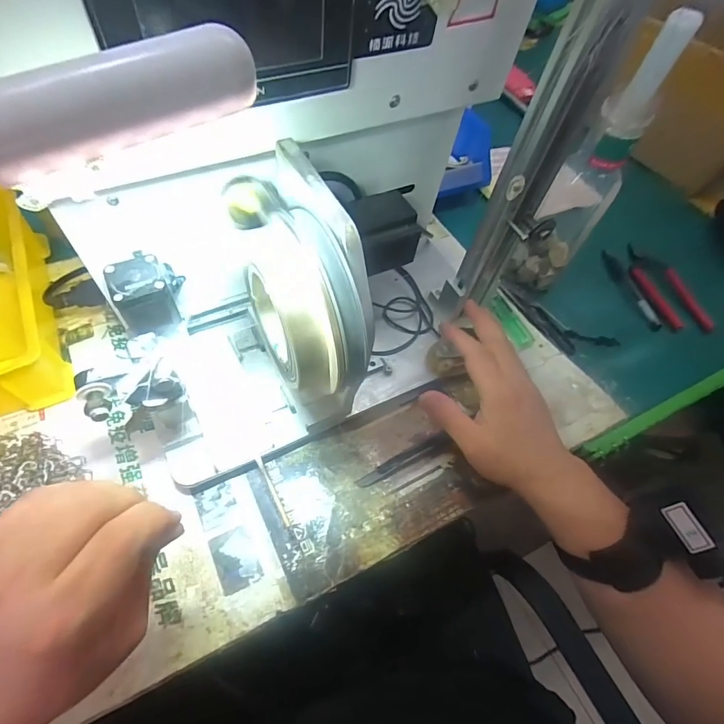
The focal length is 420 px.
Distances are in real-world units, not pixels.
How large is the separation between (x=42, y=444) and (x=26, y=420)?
3.4cm

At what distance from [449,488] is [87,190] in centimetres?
34.6

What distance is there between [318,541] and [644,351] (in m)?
0.392

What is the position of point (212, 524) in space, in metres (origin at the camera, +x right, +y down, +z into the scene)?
(-0.124, 0.134, 0.330)

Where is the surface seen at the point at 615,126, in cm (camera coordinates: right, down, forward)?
(21.6, -20.0, 38.0)

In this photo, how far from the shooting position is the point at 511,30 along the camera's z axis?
0.309 metres

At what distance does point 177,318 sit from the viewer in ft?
1.164

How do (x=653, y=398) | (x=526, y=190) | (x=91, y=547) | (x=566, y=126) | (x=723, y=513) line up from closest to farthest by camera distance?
(x=91, y=547), (x=566, y=126), (x=526, y=190), (x=653, y=398), (x=723, y=513)

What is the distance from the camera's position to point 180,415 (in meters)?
0.341

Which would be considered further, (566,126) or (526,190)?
(526,190)

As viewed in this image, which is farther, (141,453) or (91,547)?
(141,453)

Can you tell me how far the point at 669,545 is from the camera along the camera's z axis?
0.310 meters

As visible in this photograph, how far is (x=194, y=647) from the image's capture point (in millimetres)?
285

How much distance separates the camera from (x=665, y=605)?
0.315 m

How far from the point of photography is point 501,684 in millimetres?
415

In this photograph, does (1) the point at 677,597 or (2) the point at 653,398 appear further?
(2) the point at 653,398

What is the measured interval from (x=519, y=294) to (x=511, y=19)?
0.870 feet

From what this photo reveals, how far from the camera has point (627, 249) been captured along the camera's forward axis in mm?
567

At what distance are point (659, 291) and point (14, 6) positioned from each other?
23.40 inches

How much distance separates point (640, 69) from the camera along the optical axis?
349 mm

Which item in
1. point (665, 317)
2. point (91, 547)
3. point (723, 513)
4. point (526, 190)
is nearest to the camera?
point (91, 547)

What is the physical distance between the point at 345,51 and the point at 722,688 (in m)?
0.495

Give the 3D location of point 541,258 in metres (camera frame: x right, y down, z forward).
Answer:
(0.199, -0.114, 0.485)
